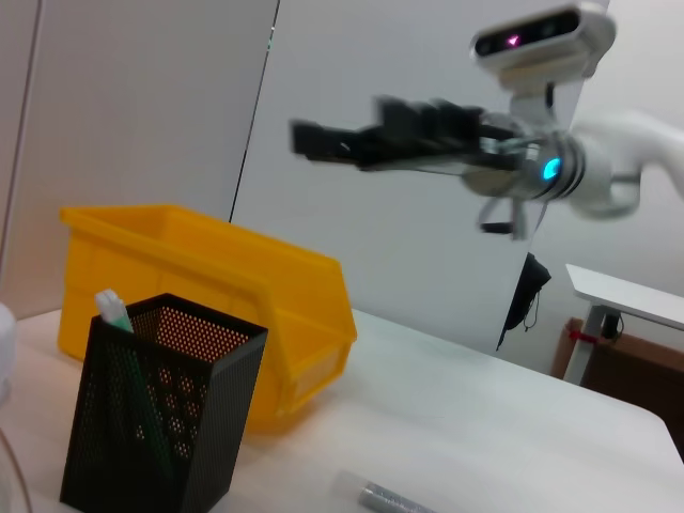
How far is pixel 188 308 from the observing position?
1.297 feet

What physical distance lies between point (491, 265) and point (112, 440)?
1.977ft

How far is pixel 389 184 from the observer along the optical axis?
87.4 centimetres

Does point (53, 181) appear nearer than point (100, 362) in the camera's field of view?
No

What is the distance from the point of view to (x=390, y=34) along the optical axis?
2.775ft

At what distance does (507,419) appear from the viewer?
633 mm

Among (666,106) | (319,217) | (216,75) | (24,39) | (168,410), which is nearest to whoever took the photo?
(168,410)

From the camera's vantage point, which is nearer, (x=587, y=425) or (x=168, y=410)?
(x=168, y=410)

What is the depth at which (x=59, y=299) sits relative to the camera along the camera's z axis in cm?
62.1

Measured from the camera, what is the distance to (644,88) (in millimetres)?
2432

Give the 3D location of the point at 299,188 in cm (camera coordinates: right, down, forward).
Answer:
(-5.0, -10.0, 92.0)

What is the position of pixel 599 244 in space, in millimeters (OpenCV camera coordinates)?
(1025, -59, 2549)

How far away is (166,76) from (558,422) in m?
0.542

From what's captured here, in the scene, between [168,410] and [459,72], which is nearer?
[168,410]

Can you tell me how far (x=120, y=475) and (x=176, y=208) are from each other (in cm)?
31.8

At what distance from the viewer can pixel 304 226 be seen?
92.5cm

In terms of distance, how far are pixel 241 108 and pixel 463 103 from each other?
297 millimetres

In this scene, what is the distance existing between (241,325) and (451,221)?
51.7 cm

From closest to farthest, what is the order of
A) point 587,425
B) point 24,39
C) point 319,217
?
1. point 24,39
2. point 587,425
3. point 319,217

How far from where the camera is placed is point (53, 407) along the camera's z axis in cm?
44.8

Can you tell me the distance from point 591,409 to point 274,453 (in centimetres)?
41.9

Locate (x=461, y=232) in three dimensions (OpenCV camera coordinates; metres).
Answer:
(0.165, -0.035, 0.850)

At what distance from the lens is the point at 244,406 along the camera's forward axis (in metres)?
0.382
